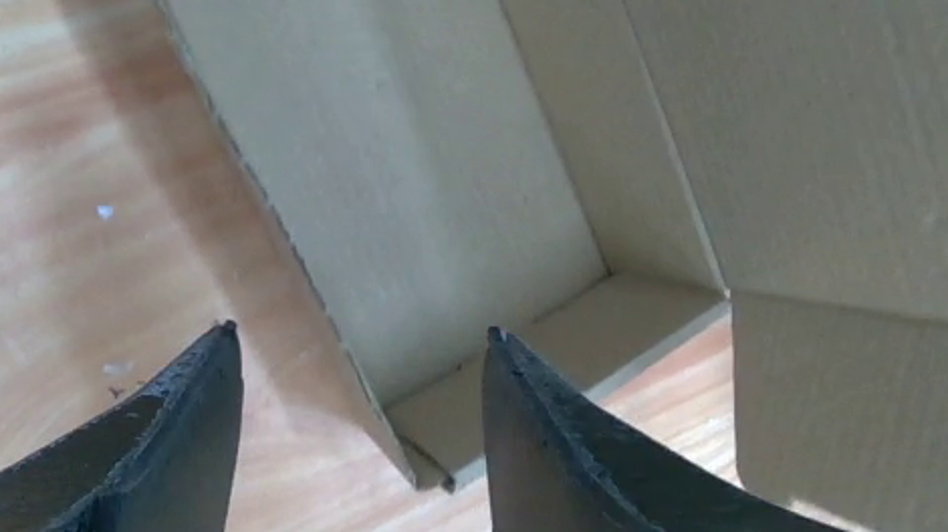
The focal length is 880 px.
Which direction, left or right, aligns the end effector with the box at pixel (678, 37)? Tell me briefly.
The box at pixel (678, 37)? right.
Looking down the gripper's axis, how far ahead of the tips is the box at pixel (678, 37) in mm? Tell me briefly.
Still 78 mm.
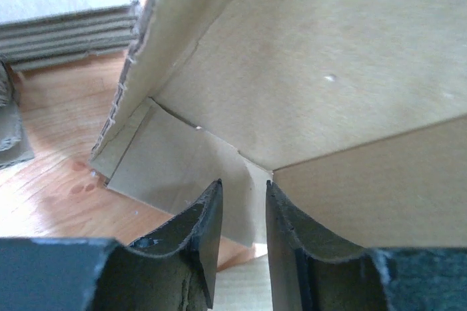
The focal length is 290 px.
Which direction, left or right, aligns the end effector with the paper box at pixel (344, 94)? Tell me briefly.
The paper box at pixel (344, 94)? right.
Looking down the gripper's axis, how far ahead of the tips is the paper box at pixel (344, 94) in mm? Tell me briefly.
Still 7 mm.
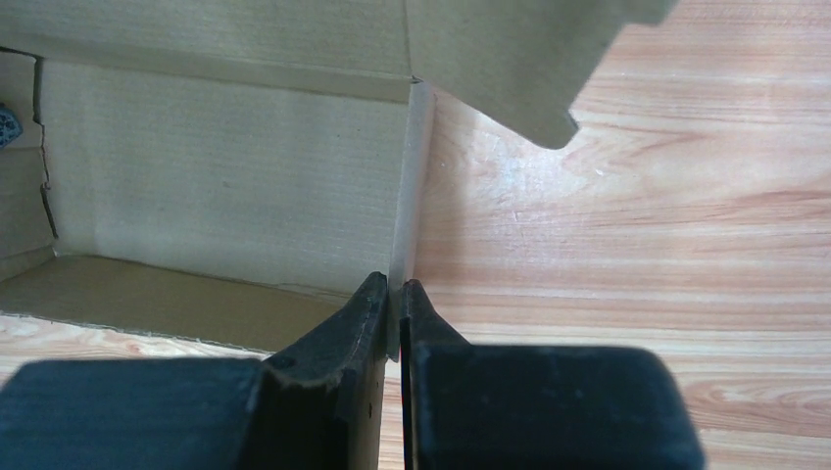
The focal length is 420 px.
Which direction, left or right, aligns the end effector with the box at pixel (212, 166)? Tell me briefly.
The box at pixel (212, 166)? left.
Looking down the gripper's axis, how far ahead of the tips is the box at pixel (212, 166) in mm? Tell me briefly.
Still 56 mm.
